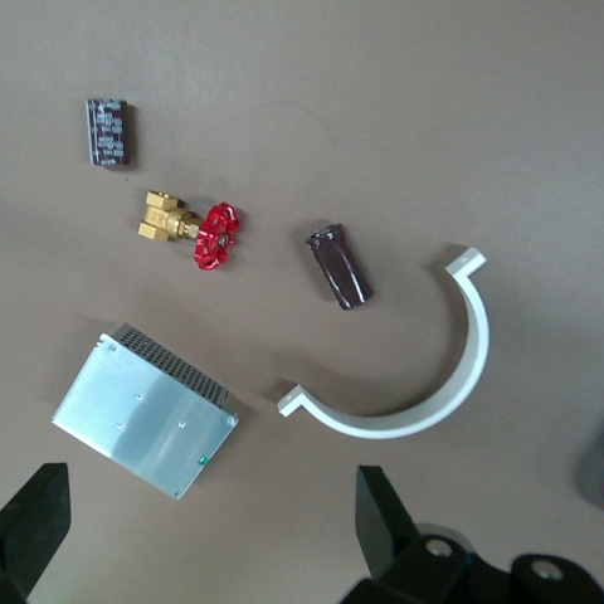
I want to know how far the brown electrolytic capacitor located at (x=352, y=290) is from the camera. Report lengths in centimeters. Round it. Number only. 37
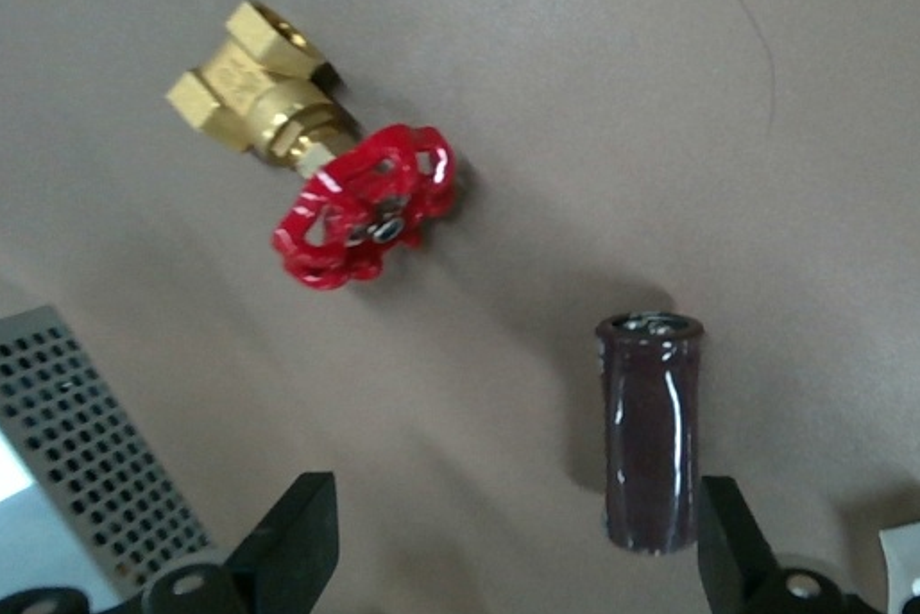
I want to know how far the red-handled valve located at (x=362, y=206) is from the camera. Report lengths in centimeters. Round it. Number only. 16
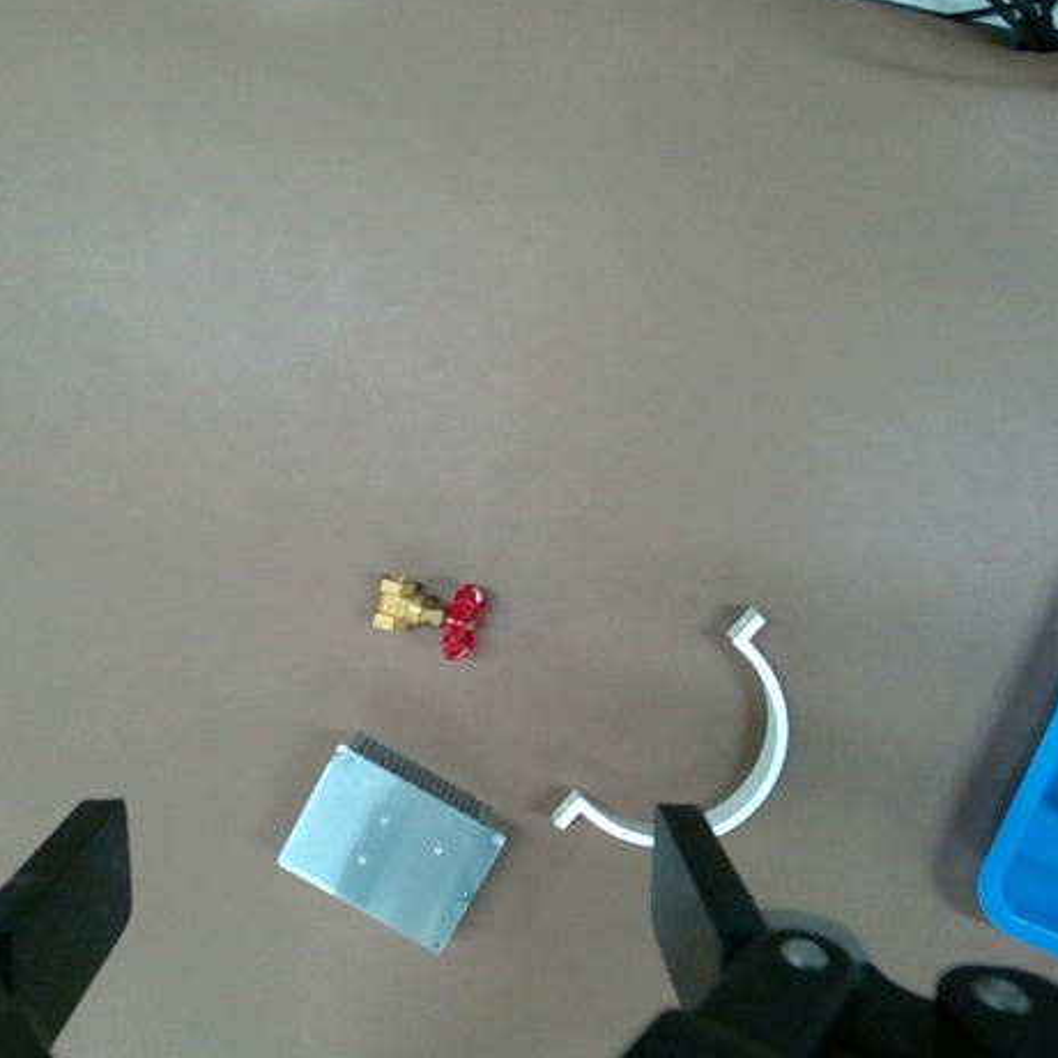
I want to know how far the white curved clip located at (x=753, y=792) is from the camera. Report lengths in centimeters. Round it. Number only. 59
